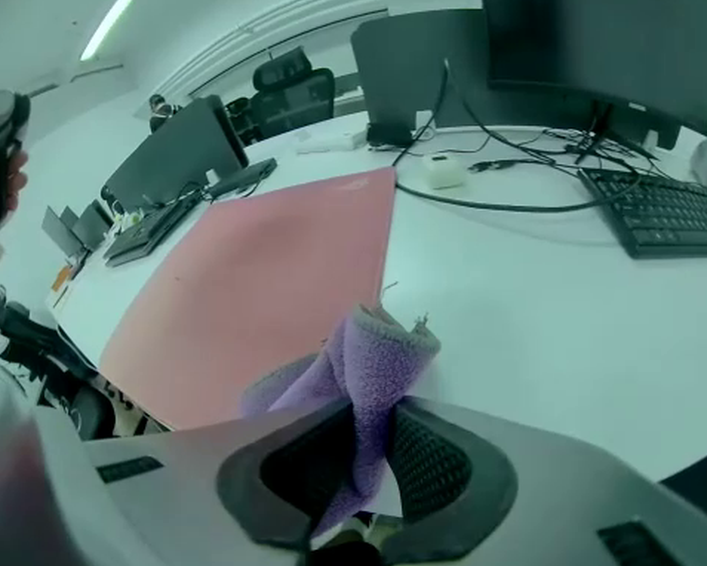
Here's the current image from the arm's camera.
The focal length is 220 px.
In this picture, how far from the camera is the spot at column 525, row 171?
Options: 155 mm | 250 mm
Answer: 250 mm
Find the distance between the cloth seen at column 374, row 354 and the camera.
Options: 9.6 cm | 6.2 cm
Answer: 9.6 cm
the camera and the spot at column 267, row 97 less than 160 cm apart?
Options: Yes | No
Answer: Yes
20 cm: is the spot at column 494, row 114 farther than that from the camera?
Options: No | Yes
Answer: Yes
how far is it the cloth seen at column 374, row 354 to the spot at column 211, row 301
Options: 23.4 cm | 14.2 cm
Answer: 23.4 cm
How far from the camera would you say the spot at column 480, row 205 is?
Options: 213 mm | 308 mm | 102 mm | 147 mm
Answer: 213 mm
